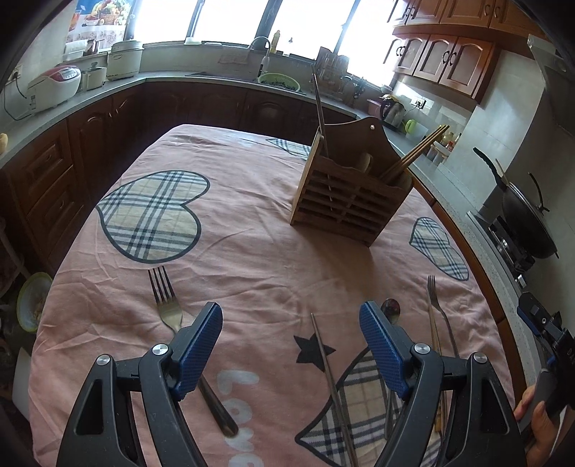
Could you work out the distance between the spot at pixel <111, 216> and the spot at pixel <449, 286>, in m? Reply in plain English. The distance is about 0.578 metres.
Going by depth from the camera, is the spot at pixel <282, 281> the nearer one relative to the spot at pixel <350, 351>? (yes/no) no
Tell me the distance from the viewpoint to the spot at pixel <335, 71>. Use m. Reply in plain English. Approximately 1.282 metres.
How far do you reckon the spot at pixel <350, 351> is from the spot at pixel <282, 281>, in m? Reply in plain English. Straight line: 0.112 metres.
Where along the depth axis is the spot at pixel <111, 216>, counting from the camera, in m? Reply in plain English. Somewhere near 0.230 metres.
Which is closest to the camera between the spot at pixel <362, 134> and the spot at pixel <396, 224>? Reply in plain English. The spot at pixel <362, 134>.
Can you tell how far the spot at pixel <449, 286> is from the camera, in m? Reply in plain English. I'd estimate 0.343 metres.
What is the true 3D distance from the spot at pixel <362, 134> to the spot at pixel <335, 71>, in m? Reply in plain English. My estimate is 1.555 metres.
